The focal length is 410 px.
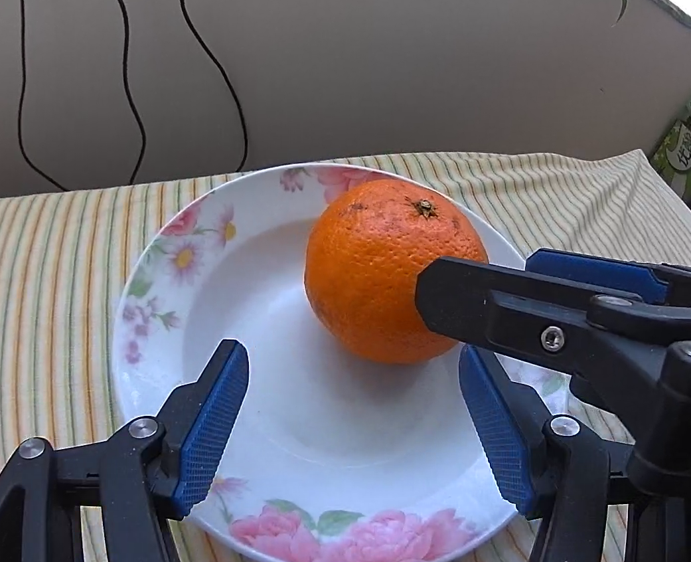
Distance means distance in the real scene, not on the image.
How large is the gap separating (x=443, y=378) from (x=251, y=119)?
1.066ft

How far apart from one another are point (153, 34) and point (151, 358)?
0.274m

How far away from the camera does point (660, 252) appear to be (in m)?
0.256

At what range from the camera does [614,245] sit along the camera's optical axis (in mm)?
248

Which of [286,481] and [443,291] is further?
[286,481]

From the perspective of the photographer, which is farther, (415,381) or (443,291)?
(415,381)

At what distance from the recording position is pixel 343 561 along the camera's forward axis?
3.94 inches

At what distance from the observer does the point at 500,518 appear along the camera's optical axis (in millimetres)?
111

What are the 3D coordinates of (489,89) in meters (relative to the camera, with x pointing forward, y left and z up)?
(0.416, -0.169, 0.220)

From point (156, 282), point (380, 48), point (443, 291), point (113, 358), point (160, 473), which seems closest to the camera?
point (160, 473)

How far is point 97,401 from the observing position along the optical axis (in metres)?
0.139

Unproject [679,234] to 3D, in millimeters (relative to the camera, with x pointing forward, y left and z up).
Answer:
(272, -297, 33)

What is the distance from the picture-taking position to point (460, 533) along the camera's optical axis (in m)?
0.109

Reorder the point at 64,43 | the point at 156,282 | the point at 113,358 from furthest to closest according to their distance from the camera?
the point at 64,43 > the point at 156,282 > the point at 113,358

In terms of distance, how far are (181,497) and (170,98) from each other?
13.68 inches

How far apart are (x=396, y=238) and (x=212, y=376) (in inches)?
2.86

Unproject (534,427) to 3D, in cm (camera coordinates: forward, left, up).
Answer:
(7.5, -3.9, -3.1)

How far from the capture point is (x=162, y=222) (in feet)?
0.640

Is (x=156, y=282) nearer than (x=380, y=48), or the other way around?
(x=156, y=282)

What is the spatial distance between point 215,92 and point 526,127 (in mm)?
398

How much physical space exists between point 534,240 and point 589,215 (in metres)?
0.069

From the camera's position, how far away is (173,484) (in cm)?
6.9

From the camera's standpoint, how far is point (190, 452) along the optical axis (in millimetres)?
75
